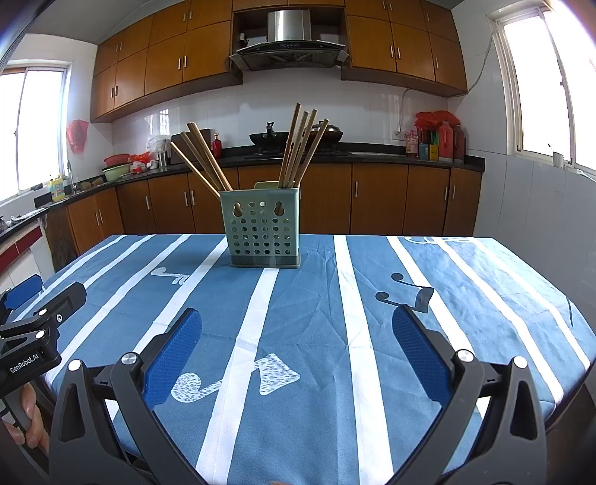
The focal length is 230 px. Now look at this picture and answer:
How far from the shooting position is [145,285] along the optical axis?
1.123 feet

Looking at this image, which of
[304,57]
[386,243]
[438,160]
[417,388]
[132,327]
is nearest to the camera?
[417,388]

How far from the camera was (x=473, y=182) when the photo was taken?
1.39 meters

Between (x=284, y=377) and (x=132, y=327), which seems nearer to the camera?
(x=284, y=377)

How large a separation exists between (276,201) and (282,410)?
11.22 inches

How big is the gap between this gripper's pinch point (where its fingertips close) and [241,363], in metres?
0.14

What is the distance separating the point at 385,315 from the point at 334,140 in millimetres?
1525

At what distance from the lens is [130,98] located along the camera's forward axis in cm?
130.9

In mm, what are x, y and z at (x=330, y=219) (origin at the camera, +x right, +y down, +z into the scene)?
(222, -157, 1545)

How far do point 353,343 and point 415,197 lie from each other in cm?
150.7

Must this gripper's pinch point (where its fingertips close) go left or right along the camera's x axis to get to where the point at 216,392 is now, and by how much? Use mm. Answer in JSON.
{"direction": "left", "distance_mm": 80}

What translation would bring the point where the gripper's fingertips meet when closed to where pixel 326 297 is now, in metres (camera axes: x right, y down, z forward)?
(0.040, 0.042, 0.194)

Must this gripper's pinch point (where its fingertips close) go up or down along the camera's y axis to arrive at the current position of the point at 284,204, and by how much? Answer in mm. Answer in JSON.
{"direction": "up", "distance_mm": 95}

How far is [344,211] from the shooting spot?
59.93 inches

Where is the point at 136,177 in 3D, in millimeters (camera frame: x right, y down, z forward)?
(-1250, -498, 1406)

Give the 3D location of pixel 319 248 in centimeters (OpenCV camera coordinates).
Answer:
(4.5, 1.2, 47.4)

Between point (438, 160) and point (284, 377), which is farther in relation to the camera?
point (438, 160)

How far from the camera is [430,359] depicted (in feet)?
0.23

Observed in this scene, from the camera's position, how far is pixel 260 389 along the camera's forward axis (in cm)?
18.6

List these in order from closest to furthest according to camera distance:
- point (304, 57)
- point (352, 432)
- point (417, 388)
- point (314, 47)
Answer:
point (352, 432) → point (417, 388) → point (314, 47) → point (304, 57)

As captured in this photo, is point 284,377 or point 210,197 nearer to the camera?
point 284,377

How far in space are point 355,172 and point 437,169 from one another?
62.5 cm

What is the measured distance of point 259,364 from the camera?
0.705 feet

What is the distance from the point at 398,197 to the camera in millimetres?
1469

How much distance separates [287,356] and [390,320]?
0.454ft

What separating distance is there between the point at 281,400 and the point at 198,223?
5.173 ft

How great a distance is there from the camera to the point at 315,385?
190 millimetres
